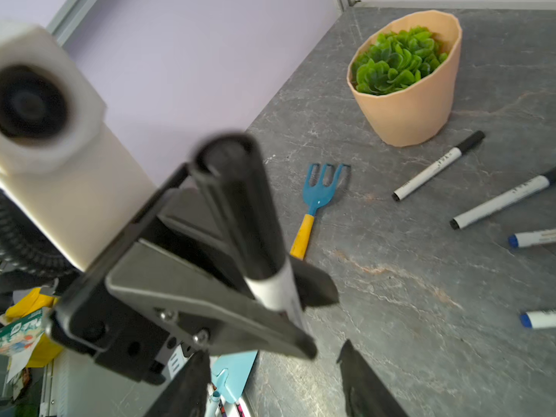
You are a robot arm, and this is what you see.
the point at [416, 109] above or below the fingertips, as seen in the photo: above
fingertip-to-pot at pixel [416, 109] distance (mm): 353
